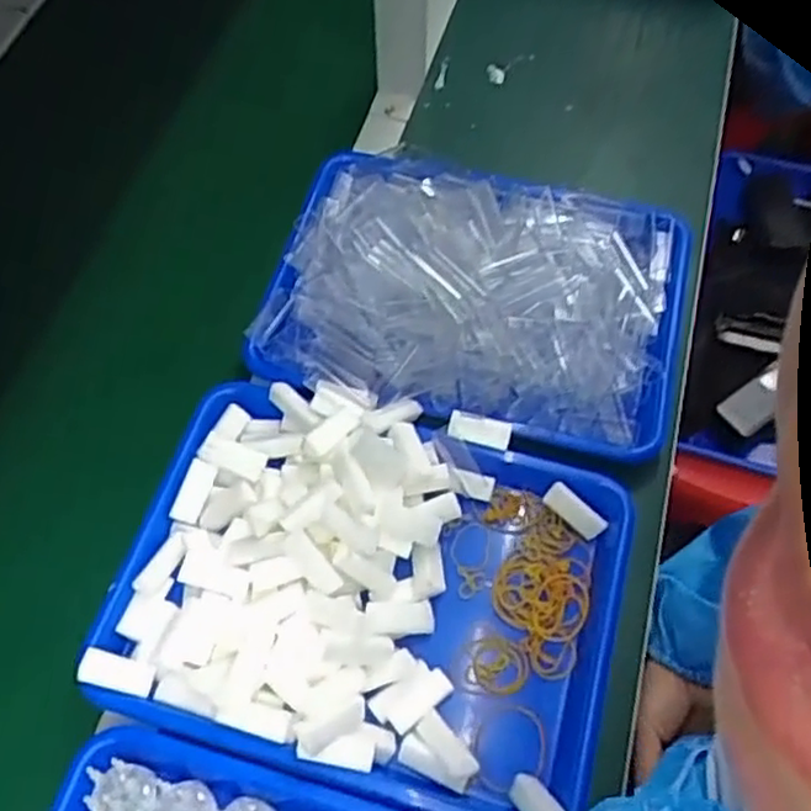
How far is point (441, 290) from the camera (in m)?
0.61
